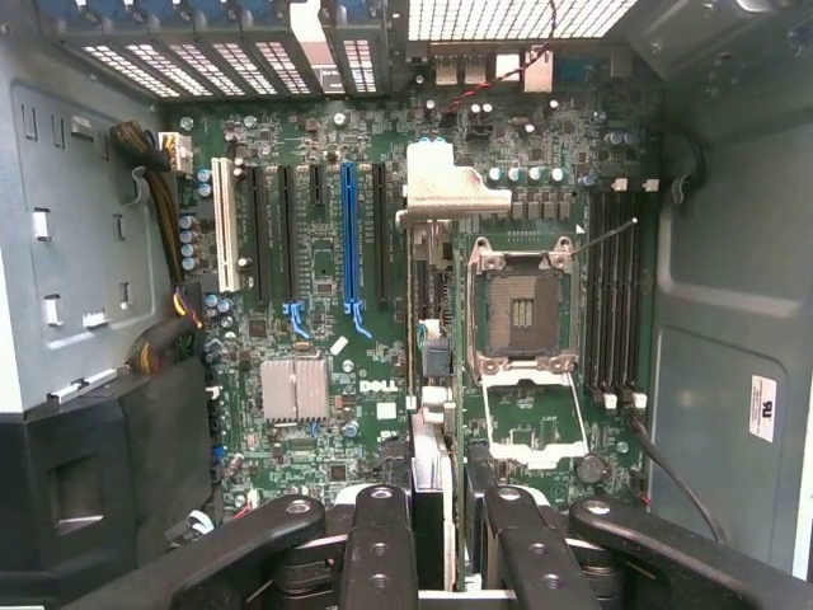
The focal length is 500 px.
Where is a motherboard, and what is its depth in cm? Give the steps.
Pixel: (374, 305)
Endpoints: (204, 306), (652, 277)
Span in the image = sqrt((652 - 204)**2 + (306 - 277)**2) = 449 px
True span ~ 30.5 cm
Distance from the camera = focal length * true span / span in the image = 500 * 30.5 / 449 = 34.0 cm
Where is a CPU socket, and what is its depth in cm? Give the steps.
Pixel: (521, 292)
Endpoints: (522, 252), (522, 379)
Span in the image = 379 - 252 = 127 px
True span ~ 8.6 cm
Distance from the camera = focal length * true span / span in the image = 500 * 8.6 / 127 = 33.9 cm
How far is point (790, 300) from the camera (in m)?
0.23
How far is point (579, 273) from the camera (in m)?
0.34
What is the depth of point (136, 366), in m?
0.28
